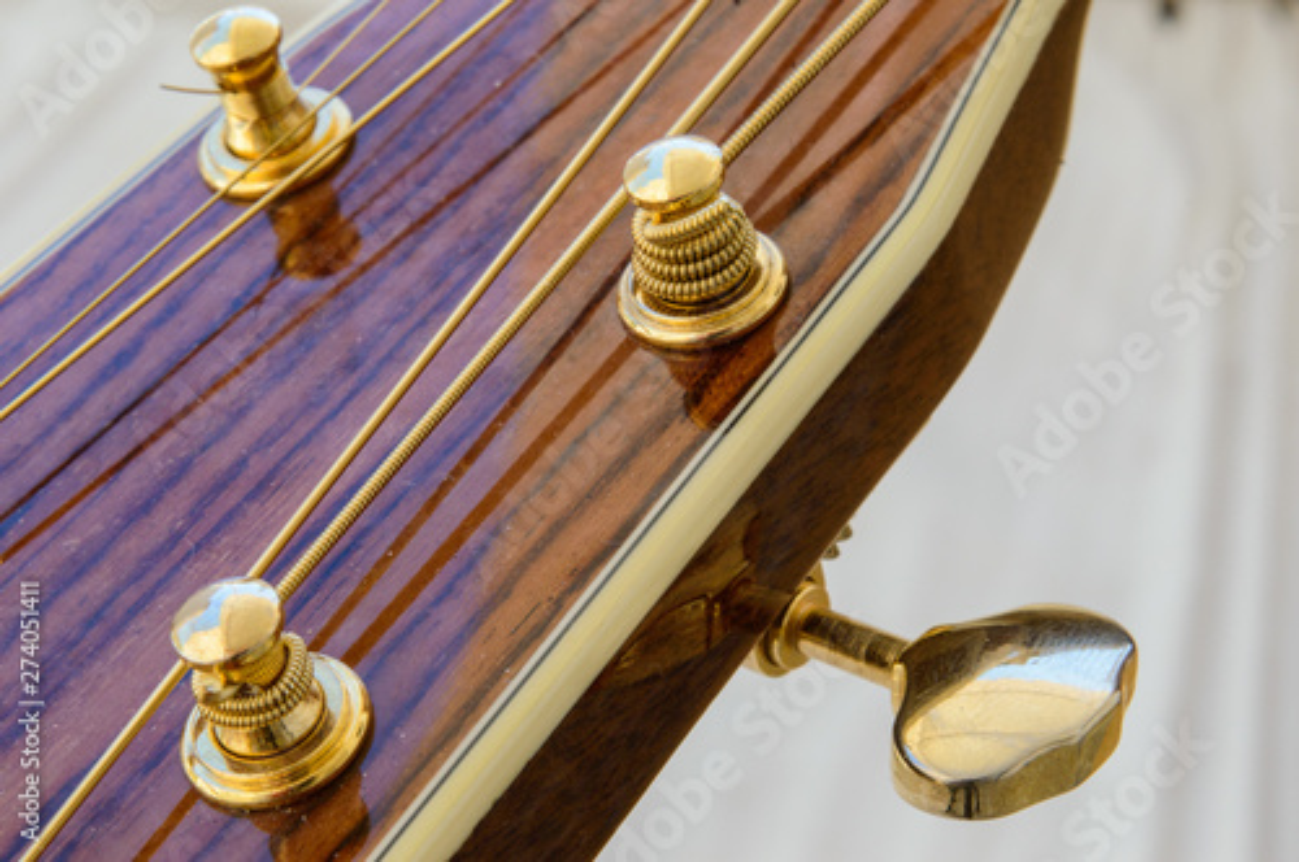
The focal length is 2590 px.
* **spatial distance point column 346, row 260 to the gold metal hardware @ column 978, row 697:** 2 in
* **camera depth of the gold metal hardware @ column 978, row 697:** 7 in
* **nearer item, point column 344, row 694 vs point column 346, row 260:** point column 344, row 694
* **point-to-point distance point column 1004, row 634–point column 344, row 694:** 2 in
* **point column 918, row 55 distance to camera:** 8 in
